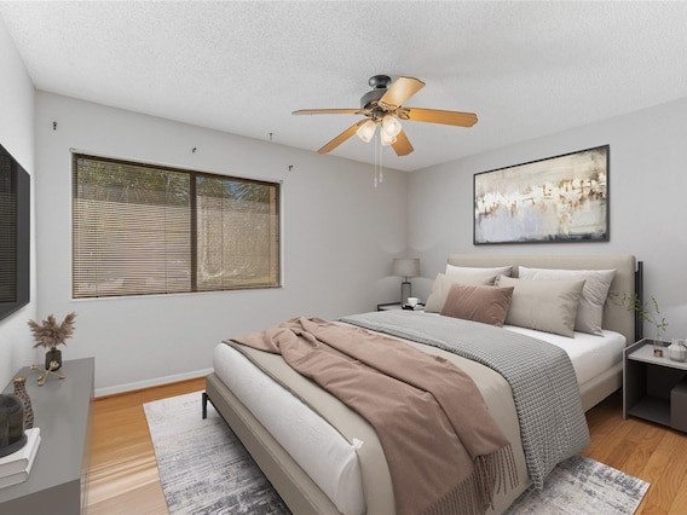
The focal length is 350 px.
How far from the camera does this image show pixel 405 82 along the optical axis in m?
1.89

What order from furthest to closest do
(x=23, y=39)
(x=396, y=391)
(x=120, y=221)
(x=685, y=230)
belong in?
(x=120, y=221)
(x=685, y=230)
(x=23, y=39)
(x=396, y=391)

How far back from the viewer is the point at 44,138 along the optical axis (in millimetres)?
2872

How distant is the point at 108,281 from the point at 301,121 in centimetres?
229

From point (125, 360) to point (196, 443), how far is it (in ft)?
4.44

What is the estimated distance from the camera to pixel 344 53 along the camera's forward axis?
7.15 feet

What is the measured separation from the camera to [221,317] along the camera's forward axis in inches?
146

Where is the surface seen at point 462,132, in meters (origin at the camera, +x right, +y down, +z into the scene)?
(1.23, -1.29, 3.50)

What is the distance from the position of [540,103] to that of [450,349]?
2.21m

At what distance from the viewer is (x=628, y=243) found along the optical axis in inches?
117

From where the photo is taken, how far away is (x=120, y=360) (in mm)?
3171

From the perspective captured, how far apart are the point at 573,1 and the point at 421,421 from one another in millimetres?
2136

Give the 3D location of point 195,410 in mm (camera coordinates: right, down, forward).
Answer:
(-1167, 1213, 2793)

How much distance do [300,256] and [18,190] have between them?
2563 mm

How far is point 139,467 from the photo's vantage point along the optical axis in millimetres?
2090

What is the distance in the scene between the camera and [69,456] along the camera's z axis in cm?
140

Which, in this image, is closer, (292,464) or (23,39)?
(292,464)

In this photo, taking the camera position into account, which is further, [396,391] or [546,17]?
[546,17]

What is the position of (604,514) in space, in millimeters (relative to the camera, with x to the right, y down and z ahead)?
(1237, 1217, 1582)

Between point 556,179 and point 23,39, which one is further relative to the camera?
point 556,179

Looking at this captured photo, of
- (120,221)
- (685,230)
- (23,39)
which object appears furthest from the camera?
(120,221)

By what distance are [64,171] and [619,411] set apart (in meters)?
4.87

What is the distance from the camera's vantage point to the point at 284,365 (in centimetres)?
200
